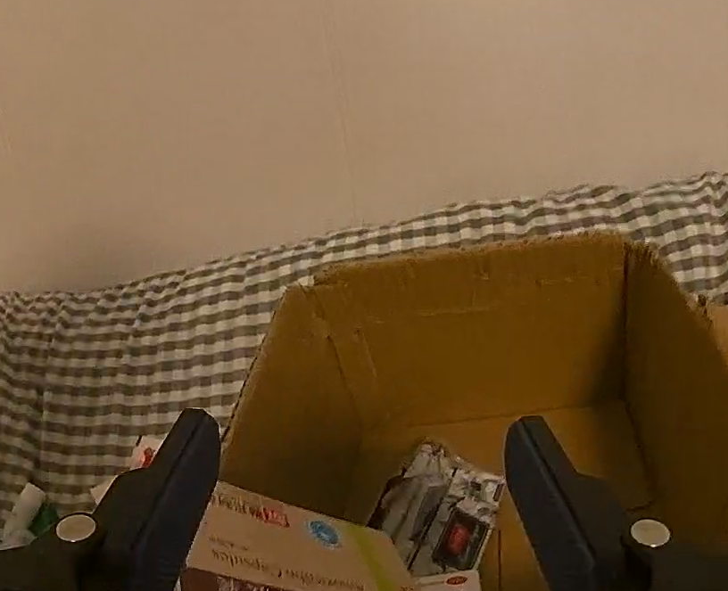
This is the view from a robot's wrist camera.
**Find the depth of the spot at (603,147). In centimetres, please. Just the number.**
46.2

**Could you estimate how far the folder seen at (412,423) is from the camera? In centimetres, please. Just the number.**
not in the image

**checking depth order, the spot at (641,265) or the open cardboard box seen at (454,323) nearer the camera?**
spot at (641,265)

